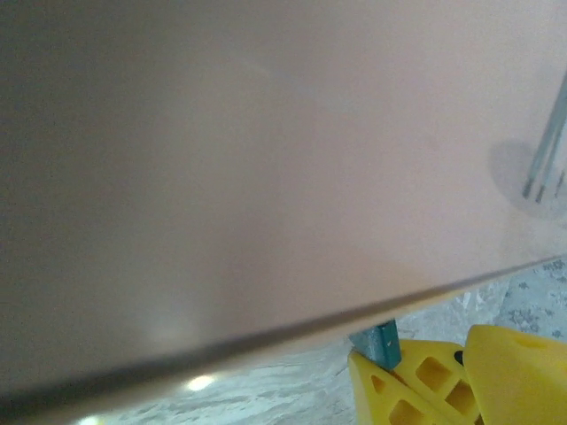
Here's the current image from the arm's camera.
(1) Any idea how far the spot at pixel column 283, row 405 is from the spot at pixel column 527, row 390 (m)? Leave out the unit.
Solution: 0.147
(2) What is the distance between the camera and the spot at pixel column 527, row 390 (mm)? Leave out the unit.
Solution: 69
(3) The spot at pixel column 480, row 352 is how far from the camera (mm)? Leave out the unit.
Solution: 85
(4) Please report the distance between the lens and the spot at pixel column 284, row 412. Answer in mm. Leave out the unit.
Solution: 193
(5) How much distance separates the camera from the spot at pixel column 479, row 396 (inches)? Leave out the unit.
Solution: 3.4
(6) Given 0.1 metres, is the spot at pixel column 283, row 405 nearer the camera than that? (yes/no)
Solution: no
